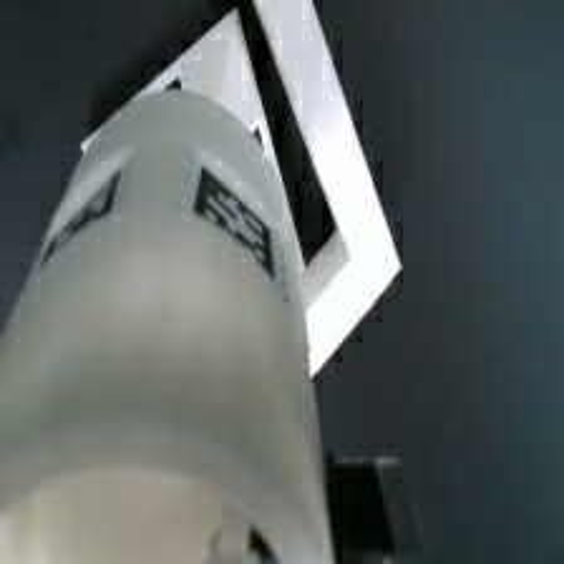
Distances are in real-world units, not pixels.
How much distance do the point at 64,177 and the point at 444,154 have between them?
0.680ft

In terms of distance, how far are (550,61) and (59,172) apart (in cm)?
27.1

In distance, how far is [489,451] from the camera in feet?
0.897

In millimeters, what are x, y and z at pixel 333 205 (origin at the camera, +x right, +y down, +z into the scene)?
(24, -20, 197)

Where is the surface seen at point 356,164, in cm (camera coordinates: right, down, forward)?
(3.4, -3.1, 19.3)

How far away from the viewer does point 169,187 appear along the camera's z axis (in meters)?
0.083

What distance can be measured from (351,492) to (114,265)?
5.4 cm

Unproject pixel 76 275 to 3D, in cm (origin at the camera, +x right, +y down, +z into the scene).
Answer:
(-3.7, 0.0, 7.1)

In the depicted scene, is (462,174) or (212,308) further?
(462,174)

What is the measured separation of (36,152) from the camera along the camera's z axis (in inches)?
7.96

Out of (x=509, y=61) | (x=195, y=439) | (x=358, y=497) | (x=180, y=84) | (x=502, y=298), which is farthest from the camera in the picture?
(x=502, y=298)

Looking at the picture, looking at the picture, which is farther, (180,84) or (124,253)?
(180,84)

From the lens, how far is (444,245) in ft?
0.788

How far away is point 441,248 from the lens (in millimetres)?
240

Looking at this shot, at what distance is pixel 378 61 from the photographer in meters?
0.215

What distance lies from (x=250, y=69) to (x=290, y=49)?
0.023 meters

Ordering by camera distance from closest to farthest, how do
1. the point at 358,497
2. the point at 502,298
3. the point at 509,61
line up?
the point at 358,497, the point at 509,61, the point at 502,298

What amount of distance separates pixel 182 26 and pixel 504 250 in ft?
0.662

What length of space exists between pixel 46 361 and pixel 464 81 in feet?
0.729

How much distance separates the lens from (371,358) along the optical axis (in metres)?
0.249

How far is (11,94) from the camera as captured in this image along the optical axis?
196 mm

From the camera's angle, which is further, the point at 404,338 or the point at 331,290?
the point at 404,338

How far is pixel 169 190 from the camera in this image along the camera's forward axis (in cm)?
8.3
